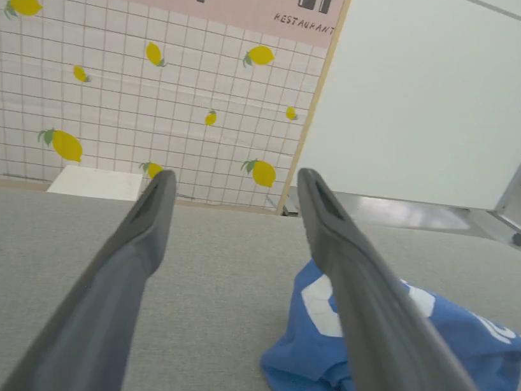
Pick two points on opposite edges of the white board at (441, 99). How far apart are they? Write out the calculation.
True size ≈ 77.9 cm
Edges: (406, 199), (476, 4)
Size in pixels = √((476 - 406)² + (199 - 4)²) = 207 px
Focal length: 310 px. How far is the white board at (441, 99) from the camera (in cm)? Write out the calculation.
Distance = focal length · true size / size in pixels = 310 · 77.9 / 207 = 116.7 cm
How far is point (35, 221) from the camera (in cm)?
35.8
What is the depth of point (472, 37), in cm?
108.4
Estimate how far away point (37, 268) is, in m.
0.292
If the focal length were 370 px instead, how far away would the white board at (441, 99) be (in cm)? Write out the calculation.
Distance = focal length · true size / size in pixels = 370 · 77.9 / 207 = 139.2 cm
